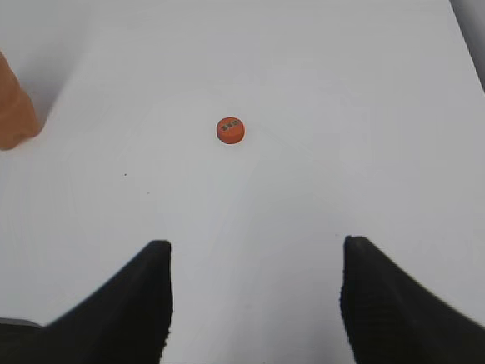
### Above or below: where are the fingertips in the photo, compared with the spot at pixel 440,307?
above

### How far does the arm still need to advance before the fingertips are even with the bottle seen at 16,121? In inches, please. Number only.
11.6

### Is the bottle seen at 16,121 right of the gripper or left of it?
left

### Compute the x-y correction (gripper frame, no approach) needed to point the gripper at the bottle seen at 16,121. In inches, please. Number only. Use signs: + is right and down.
-9.0, 1.4

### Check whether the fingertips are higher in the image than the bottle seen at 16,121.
no

